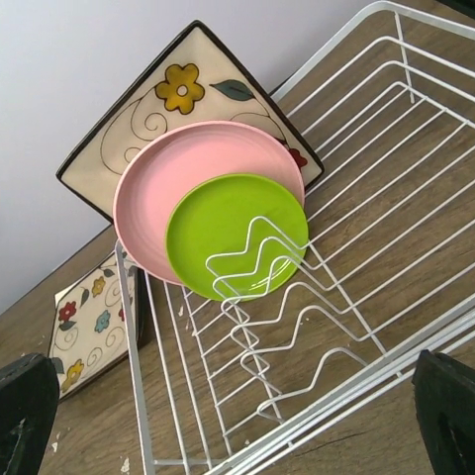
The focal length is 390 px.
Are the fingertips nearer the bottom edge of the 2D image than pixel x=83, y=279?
Yes.
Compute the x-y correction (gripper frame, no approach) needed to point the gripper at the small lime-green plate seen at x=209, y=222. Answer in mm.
The in-plane displacement from the gripper axis to the small lime-green plate seen at x=209, y=222 amounts to 26 mm left and 84 mm down.
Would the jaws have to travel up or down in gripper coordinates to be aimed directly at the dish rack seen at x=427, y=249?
In the end effector's frame, pointing straight at the dish rack seen at x=427, y=249 requires the gripper to move down.
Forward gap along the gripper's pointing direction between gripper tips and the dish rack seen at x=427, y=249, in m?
Projected onto the approach axis, the distance from the fingertips to the dish rack seen at x=427, y=249 comes to 0.248 m.
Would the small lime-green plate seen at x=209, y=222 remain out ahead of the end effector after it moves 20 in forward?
no
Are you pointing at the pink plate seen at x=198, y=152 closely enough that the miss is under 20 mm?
no
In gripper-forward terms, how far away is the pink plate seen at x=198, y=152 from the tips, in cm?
The along-axis distance from the fingertips to the pink plate seen at x=198, y=152 works out to 31.1 cm.
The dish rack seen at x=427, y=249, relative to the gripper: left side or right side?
To center on the dish rack seen at x=427, y=249, the arm must translate right.
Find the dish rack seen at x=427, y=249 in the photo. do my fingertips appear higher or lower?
The fingertips are lower in the photo.
